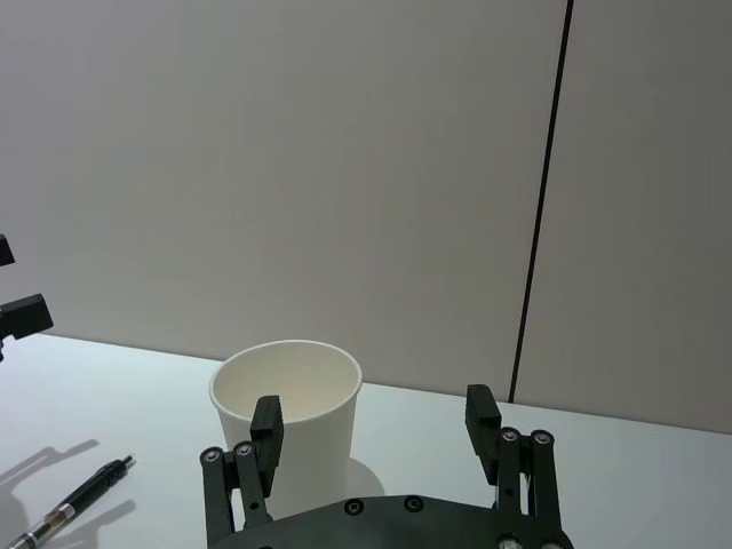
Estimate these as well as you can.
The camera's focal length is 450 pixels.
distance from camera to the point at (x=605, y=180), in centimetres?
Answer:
34.8 cm
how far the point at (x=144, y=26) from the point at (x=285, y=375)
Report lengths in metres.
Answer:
0.323 m
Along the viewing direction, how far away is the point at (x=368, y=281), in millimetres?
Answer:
424 mm
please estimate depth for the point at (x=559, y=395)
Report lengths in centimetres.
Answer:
42.1 cm
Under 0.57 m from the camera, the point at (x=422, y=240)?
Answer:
Yep
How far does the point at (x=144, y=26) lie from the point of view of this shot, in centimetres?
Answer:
38.5 cm
